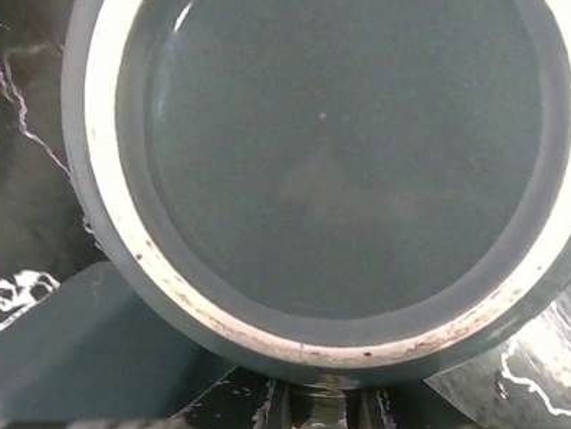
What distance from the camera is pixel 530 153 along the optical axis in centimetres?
7.5

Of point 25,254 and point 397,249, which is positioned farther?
point 25,254

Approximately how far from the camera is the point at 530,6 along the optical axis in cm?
7.3

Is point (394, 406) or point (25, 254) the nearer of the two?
point (394, 406)

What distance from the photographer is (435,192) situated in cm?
7.9

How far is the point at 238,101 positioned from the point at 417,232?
0.103ft

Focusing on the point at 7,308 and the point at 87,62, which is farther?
the point at 7,308

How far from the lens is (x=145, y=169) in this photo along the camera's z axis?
8.4 centimetres

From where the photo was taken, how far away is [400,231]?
0.264 ft

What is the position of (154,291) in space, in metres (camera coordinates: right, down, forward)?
(-0.019, 0.012, 0.085)

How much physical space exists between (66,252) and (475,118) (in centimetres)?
14.8

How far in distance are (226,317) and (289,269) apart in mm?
12

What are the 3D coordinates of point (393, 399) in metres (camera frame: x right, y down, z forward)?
(0.017, 0.030, 0.088)

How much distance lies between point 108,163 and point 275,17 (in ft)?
0.102

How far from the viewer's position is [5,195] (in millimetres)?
185

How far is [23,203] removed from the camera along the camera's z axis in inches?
7.27

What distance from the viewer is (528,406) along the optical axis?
0.563 ft

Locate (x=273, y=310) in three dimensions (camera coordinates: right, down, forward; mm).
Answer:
(-2, 15, 86)

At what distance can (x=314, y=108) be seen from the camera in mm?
79

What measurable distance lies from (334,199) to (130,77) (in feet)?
0.109
